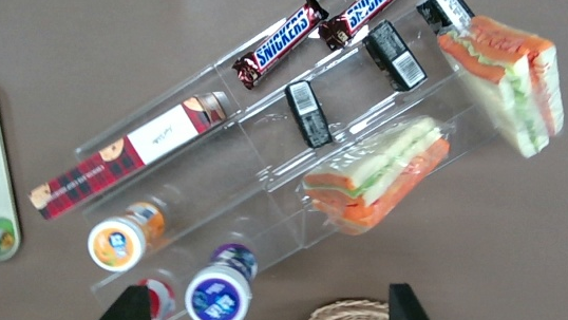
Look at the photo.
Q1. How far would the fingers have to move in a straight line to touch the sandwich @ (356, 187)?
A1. 7 inches.

